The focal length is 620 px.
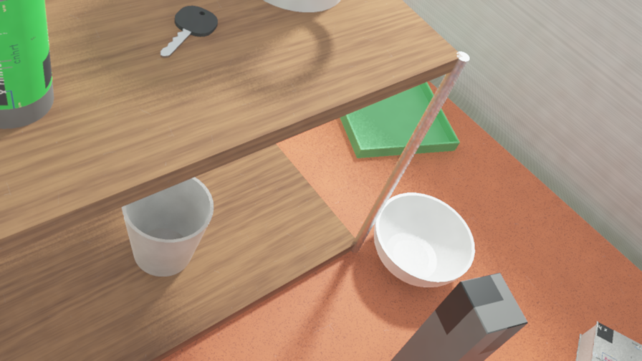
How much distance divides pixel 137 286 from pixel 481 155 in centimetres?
49.2

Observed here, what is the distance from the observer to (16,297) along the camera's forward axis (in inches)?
21.65

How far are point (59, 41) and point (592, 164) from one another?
2.222 feet

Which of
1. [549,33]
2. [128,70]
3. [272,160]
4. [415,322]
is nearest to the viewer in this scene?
[128,70]

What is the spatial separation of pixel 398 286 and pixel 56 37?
0.44 metres

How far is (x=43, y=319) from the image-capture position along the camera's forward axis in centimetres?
54.4

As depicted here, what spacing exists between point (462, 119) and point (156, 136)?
2.003 feet

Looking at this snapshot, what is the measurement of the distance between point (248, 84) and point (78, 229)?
302mm

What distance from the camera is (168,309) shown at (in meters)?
0.58

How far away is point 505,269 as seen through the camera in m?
0.73

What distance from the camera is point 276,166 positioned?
0.72 meters

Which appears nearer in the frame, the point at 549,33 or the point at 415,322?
the point at 415,322

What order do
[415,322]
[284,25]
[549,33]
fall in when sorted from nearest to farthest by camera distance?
[284,25] → [415,322] → [549,33]

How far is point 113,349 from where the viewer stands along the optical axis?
1.784 ft

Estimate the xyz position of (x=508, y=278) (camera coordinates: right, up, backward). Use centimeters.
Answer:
(22.1, -11.5, -72.7)

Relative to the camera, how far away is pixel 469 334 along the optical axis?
0.45 meters

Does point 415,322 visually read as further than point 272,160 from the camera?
No

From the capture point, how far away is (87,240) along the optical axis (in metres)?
0.60

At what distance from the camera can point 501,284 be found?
462 mm

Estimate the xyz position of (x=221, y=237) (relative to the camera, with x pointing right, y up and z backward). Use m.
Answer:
(-0.104, -0.059, -0.643)

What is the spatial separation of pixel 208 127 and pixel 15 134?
104mm

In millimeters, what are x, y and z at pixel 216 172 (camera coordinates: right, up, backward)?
(-117, 8, -693)
